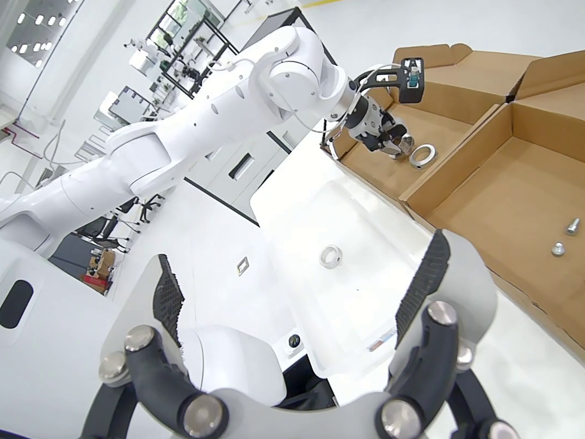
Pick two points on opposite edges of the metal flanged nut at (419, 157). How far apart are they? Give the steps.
Real size ≈ 5.4 cm
Edge pixels: (411, 164), (434, 147)
Size in the image = √((434 − 411)² + (164 − 147)²) = 29 px
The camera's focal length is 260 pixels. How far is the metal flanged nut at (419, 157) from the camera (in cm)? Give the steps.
Distance = focal length × real size ÷ size in the image = 260 × 5.4 ÷ 29 = 48.4 cm
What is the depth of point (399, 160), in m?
0.540
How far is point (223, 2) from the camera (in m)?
4.836
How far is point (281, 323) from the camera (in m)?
1.559
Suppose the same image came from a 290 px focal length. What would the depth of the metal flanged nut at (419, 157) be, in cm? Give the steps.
Distance = focal length × real size ÷ size in the image = 290 × 5.4 ÷ 29 = 54.0 cm
